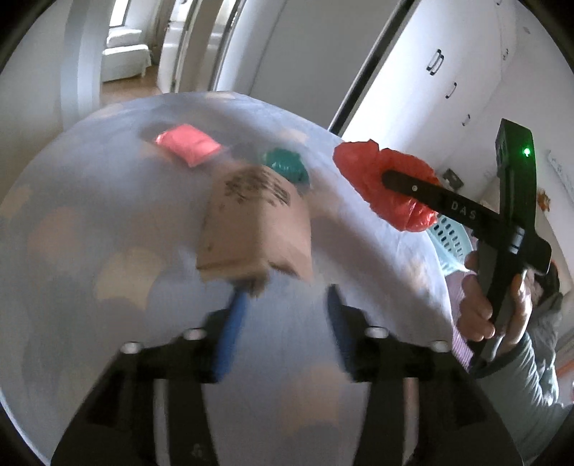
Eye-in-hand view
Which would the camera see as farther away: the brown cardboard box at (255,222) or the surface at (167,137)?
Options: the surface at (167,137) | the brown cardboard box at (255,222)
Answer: the surface at (167,137)
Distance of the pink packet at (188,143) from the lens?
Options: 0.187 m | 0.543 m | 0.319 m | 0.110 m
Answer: 0.187 m
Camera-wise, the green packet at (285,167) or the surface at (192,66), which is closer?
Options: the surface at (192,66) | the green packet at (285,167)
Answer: the green packet at (285,167)
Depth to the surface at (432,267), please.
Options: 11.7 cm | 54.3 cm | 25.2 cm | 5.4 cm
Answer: 25.2 cm
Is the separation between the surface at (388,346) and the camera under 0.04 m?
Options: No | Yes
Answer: No
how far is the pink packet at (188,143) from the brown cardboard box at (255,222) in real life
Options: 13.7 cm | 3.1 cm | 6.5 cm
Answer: 13.7 cm
